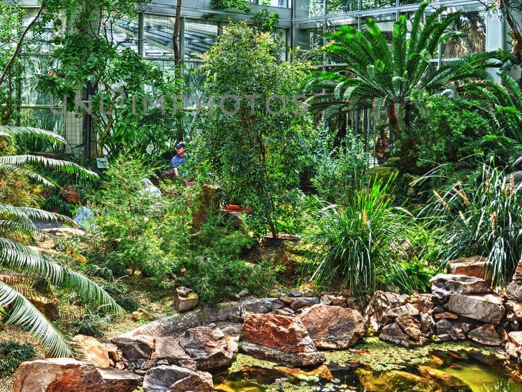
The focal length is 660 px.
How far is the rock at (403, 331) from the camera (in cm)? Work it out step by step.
Endpoints: (379, 337), (426, 338)
Physical size ≈ 38.8 cm
Apparent size = √((426 − 379)² + (338 − 337)²) = 47 px
Depth = focal length × physical size ÷ apparent size = 660 × 38.8 ÷ 47 = 544.9 cm
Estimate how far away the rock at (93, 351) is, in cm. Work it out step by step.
Endpoints: (72, 340), (120, 358)
Physical size ≈ 37.2 cm
Apparent size = √((120 − 72)² + (358 − 340)²) = 51 px
Depth = focal length × physical size ÷ apparent size = 660 × 37.2 ÷ 51 = 481.4 cm
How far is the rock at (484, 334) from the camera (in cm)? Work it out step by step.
Endpoints: (467, 335), (500, 335)
Physical size ≈ 27.7 cm
Apparent size = 500 − 467 = 33 px
Depth = focal length × physical size ÷ apparent size = 660 × 27.7 ÷ 33 = 554.0 cm
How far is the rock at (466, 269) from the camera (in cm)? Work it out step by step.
Endpoints: (447, 262), (485, 268)
Physical size ≈ 34.7 cm
Apparent size = √((485 − 447)² + (268 − 262)²) = 38 px
Depth = focal length × physical size ÷ apparent size = 660 × 34.7 ÷ 38 = 602.7 cm
